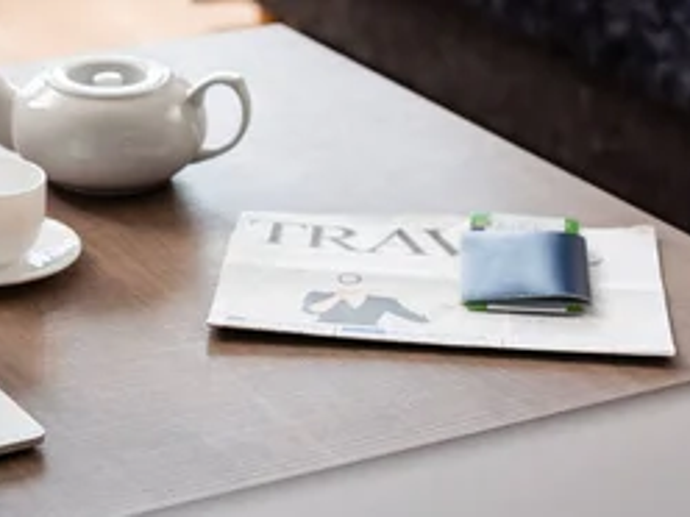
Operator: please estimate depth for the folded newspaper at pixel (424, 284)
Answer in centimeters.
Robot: Approximately 223.9 cm.
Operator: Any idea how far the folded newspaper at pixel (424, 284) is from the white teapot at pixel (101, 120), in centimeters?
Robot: Approximately 31.6 cm.
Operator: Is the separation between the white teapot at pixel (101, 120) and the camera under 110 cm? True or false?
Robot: False.
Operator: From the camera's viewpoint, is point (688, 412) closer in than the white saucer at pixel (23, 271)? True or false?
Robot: True.
